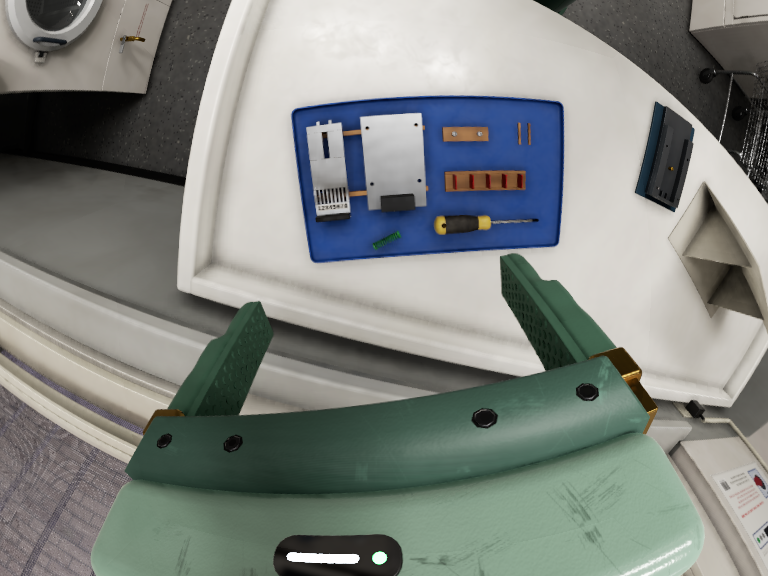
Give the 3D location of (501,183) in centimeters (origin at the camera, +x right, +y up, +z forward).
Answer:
(20.7, 18.4, 55.6)

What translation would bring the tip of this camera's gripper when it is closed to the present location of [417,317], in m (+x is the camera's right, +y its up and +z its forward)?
(0.069, -0.055, 0.528)

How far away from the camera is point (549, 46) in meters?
0.454

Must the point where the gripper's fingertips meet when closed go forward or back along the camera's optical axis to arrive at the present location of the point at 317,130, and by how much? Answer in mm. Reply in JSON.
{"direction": "forward", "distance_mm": 349}

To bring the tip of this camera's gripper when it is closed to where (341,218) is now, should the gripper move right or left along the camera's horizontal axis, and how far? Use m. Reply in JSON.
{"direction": "left", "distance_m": 0.068}

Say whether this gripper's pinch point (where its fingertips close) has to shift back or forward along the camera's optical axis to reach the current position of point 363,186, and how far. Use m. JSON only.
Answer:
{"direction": "forward", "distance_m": 0.413}

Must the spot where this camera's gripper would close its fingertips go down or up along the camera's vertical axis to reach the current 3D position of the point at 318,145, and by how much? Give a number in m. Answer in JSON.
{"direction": "up", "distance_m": 0.236}

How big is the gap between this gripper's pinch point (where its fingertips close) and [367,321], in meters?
0.460

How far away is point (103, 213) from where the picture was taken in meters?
0.794

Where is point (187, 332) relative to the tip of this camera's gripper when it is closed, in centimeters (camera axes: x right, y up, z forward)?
(-29.4, -6.3, 29.8)

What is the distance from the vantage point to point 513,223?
595 mm

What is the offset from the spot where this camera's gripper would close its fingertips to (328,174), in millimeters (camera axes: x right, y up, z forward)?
(-89, 191, 380)

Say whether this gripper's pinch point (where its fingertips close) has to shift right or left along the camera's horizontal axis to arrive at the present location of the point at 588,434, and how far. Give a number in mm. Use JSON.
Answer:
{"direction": "right", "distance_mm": 36}

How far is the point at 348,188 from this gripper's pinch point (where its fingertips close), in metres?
0.439

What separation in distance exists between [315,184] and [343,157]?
6.5cm

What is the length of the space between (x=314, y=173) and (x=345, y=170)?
0.170 ft

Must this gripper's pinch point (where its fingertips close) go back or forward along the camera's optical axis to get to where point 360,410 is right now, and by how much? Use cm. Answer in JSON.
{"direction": "back", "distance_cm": 8.8}

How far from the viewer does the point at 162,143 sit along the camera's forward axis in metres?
1.258

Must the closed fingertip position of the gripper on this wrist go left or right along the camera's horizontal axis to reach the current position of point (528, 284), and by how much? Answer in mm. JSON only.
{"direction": "right", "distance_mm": 55}

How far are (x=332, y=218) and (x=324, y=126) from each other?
15.4cm
